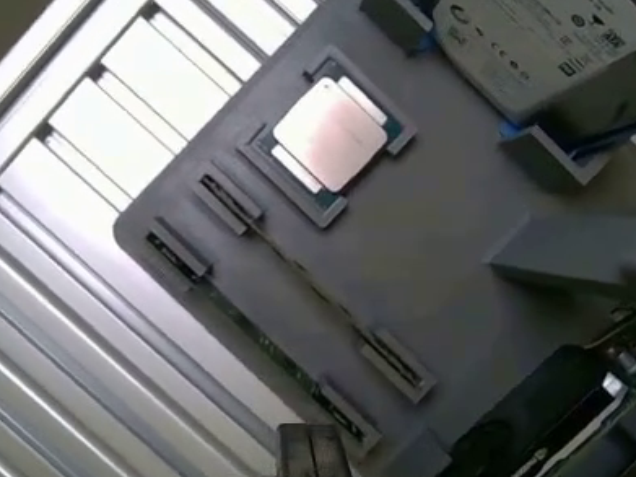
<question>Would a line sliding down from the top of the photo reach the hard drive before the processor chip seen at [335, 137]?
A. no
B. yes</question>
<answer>B</answer>
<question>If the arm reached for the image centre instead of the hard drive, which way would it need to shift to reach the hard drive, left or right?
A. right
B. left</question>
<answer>A</answer>
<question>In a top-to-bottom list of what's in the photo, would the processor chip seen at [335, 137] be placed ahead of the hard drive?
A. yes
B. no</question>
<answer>B</answer>
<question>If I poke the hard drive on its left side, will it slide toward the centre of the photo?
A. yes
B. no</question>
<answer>B</answer>
